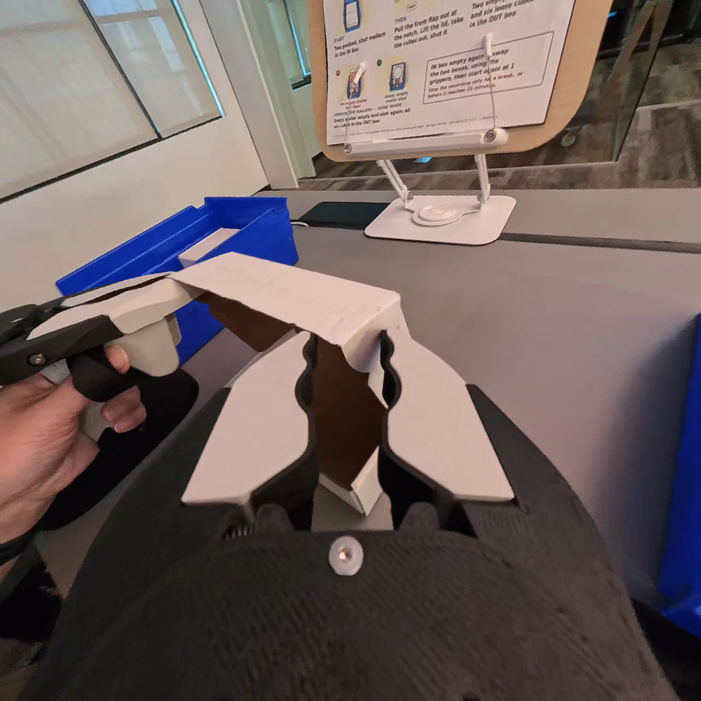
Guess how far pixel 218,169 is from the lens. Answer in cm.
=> 293.6 cm
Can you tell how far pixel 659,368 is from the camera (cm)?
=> 25.1 cm
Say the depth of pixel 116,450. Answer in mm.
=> 301 mm
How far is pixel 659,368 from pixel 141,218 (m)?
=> 3.239 m
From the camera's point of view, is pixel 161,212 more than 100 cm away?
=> yes
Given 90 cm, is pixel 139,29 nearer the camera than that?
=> no
